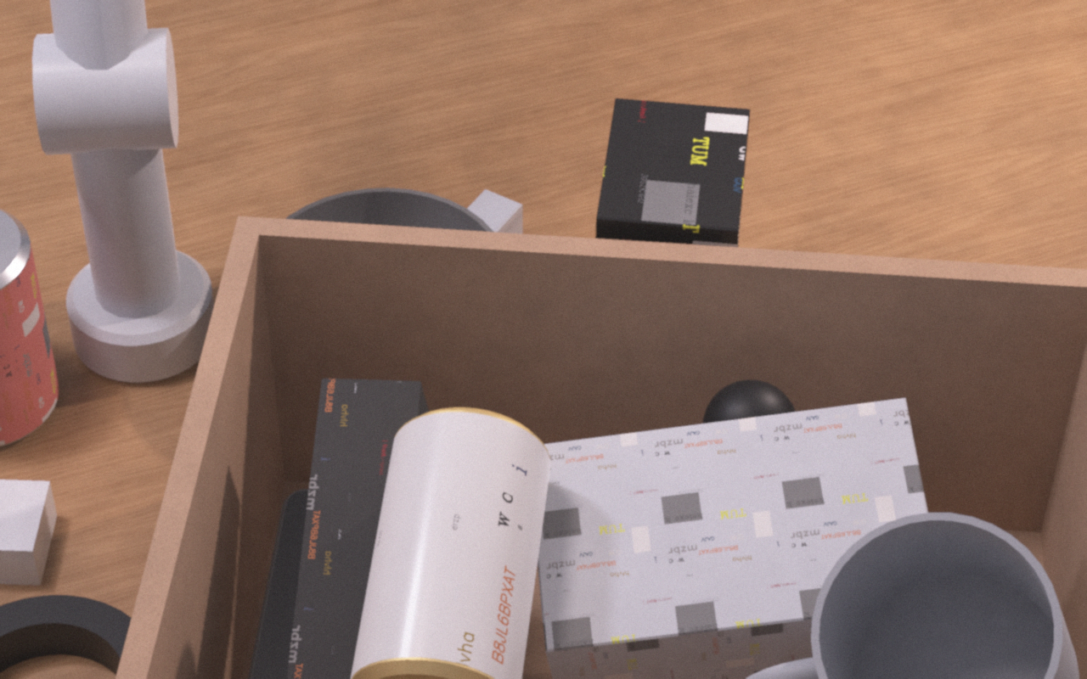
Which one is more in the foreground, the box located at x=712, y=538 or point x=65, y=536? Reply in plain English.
Looks like the box located at x=712, y=538.
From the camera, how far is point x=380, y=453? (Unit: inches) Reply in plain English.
Roughly 40.0 in.
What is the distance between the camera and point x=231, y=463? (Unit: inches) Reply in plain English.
41.0 in.
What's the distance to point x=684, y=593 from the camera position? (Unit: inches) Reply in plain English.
Roughly 38.0 in from the viewpoint.
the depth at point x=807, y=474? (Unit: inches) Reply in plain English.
Looks like 38.9 in.
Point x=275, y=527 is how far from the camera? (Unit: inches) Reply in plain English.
Close to 46.0 in.
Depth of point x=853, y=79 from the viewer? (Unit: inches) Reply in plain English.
Approximately 56.1 in.
